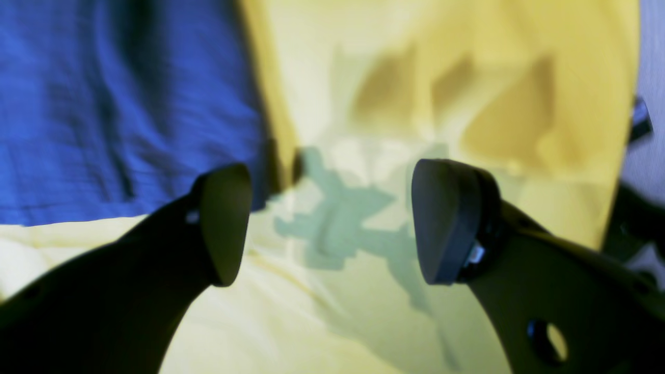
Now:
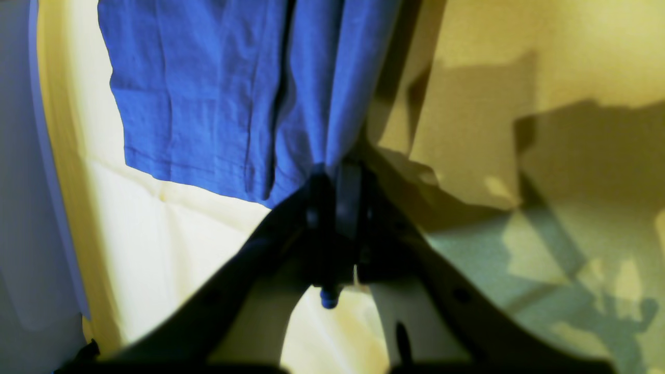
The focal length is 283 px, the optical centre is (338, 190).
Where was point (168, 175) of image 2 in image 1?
[32, 220]
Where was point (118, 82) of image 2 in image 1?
out of view
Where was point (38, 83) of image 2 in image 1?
out of view
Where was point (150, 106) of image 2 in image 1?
out of view
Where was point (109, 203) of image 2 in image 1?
out of view
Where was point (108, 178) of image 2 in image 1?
out of view
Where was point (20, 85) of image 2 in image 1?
out of view
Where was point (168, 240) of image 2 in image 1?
hidden
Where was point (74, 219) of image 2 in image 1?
out of view
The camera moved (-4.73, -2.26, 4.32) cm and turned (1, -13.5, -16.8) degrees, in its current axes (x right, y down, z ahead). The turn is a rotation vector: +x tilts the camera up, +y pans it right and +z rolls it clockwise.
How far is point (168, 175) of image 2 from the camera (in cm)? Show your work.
Same point in image 1: (32, 220)
Lens distortion: too large to triangulate
Depth by eye ≈ 22.4 cm
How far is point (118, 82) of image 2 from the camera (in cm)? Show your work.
Same point in image 1: out of view, so can't triangulate
Depth by eye ≈ 23.0 cm
